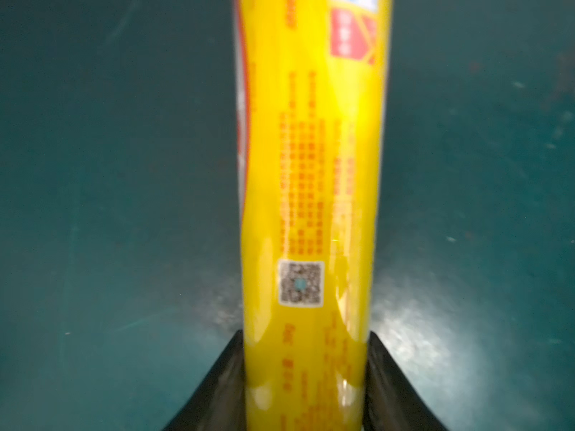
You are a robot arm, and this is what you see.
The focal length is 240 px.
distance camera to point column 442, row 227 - 8.5cm
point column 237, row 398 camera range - 7.5cm
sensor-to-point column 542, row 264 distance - 8.3cm
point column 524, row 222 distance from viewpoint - 8.1cm
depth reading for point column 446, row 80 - 7.6cm
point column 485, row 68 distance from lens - 7.4cm
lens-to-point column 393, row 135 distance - 8.1cm
